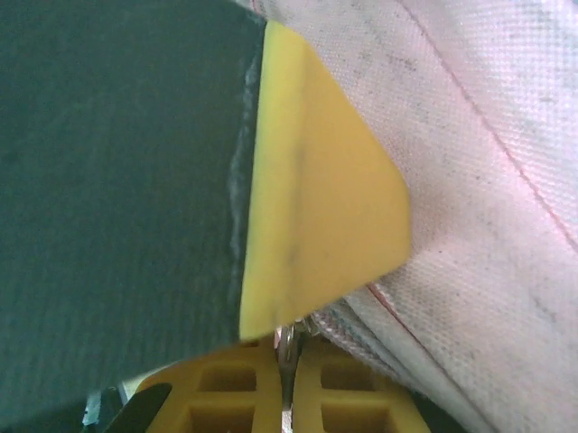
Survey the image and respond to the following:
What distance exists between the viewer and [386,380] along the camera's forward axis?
0.06 m

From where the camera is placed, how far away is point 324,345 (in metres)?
0.08

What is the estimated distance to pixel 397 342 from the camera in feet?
0.20

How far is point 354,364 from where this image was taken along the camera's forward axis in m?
0.07

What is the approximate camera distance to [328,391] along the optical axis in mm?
61

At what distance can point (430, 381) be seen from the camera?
0.06 metres

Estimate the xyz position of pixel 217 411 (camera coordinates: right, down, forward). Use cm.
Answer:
(-1.2, 3.3, 5.9)

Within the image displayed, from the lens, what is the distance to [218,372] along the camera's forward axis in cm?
7.1

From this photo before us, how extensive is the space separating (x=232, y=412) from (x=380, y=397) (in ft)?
0.08

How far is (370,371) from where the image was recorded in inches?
2.70

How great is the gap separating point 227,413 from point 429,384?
34 millimetres

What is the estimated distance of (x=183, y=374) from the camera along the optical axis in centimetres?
6.6

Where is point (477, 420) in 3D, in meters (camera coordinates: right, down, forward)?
(0.029, 0.032, 0.054)

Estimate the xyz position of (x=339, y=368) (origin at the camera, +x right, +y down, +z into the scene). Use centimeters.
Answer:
(1.0, 3.1, 7.2)
